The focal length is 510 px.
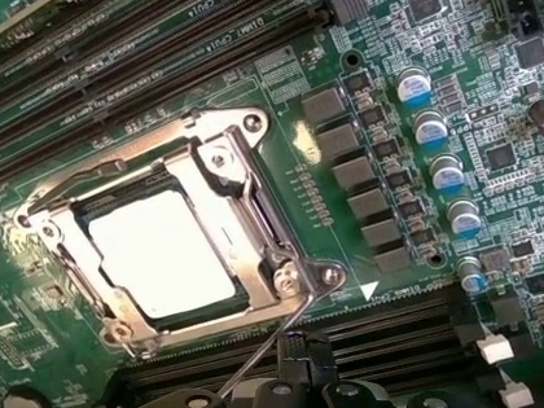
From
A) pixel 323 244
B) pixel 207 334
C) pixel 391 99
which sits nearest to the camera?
pixel 391 99

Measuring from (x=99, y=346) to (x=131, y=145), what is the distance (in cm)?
9.4

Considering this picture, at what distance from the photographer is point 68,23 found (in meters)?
0.14

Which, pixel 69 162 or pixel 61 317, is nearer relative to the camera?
pixel 69 162

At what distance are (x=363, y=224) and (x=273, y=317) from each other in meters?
0.05

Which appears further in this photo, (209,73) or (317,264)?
(317,264)

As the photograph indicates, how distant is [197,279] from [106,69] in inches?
2.80

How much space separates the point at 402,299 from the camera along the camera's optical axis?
165 mm

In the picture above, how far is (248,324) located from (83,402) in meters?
0.10

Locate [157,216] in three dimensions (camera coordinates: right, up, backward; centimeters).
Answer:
(-3.6, -0.4, -15.8)

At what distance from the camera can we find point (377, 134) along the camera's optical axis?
0.461ft

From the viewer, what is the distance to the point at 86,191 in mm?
166

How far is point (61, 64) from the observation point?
146 mm

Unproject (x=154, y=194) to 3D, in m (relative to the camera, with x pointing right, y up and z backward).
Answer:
(-0.036, 0.003, -0.158)

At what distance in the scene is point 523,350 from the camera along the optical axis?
0.520 feet

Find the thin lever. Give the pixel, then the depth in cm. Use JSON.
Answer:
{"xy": [259, 355], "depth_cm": 18.2}

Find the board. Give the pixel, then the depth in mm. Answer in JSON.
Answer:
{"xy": [279, 70], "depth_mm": 138}

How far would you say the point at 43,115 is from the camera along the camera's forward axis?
0.16m

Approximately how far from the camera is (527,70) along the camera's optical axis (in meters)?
0.13
